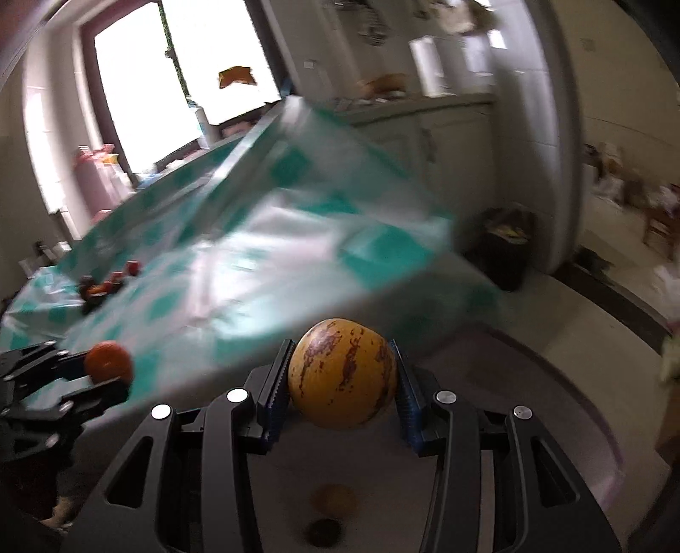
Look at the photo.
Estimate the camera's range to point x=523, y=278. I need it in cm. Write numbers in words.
ninety-seven centimetres
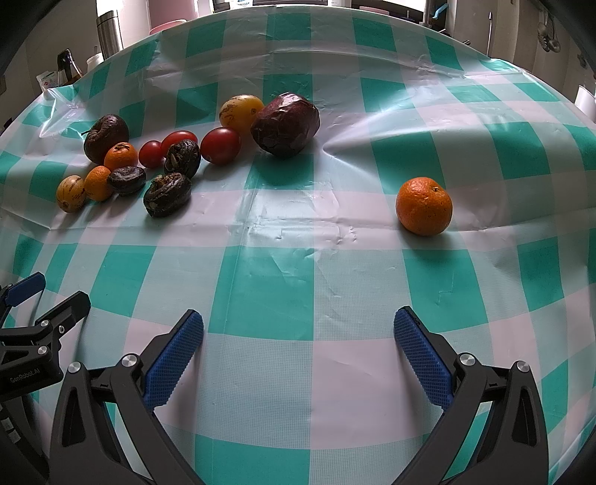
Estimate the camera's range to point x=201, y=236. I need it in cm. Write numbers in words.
fifteen centimetres
